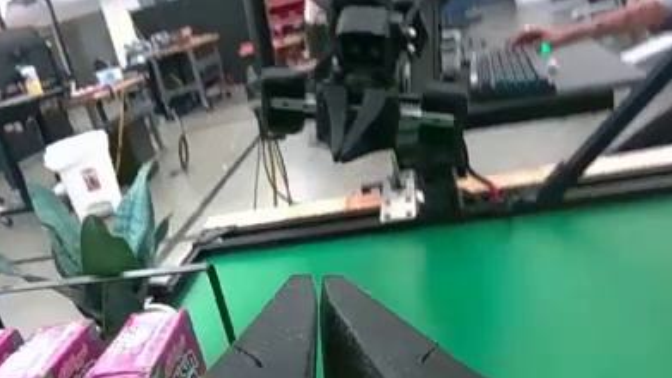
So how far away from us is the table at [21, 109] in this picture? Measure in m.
around 3.945 metres

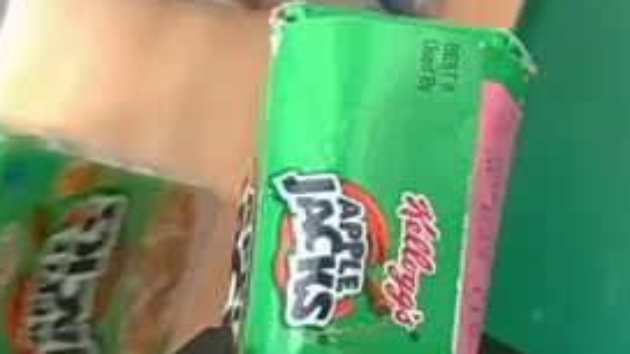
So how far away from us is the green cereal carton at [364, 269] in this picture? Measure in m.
around 0.089 metres

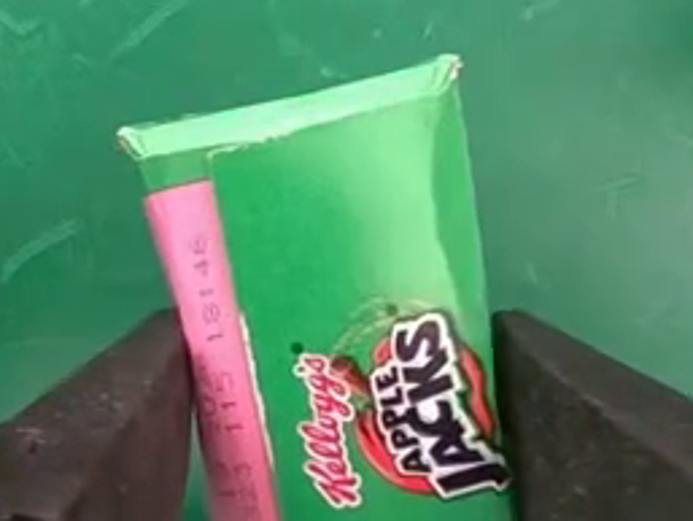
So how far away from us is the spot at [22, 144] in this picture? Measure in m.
around 0.214 metres

